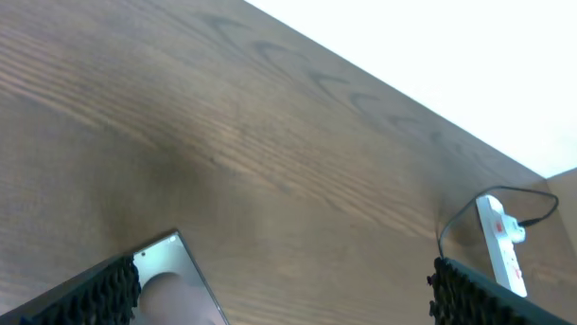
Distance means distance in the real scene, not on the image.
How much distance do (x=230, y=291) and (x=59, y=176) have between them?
205 millimetres

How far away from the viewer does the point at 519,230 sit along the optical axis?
600 mm

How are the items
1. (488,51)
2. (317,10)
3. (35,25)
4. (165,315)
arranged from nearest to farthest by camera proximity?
(165,315) < (35,25) < (317,10) < (488,51)

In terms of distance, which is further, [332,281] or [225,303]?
[332,281]

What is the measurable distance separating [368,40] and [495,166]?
0.51 m

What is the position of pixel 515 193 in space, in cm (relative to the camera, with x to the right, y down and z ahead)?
(61.2, 8.4, 81.1)

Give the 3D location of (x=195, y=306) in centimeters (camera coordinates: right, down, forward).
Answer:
(-9.4, 14.5, 30.8)

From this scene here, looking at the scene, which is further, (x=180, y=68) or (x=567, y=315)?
(x=567, y=315)

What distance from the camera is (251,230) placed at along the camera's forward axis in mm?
374

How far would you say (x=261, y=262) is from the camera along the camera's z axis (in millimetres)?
364

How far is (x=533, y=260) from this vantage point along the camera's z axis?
0.70 metres

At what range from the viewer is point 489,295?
6.9cm

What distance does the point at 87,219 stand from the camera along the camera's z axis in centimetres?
29.3

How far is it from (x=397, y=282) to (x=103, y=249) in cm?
39.2

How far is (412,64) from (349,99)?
18.0 cm

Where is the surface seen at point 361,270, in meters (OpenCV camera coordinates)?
(0.104, 0.153, 0.433)

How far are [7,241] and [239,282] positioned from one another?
0.693ft

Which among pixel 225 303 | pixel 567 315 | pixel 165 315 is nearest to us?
pixel 165 315

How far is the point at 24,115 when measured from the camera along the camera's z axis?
0.30 meters

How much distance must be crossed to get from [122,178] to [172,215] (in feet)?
0.21

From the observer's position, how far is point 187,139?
0.38m

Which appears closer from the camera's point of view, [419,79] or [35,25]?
[35,25]

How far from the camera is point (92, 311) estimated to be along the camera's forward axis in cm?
7.4
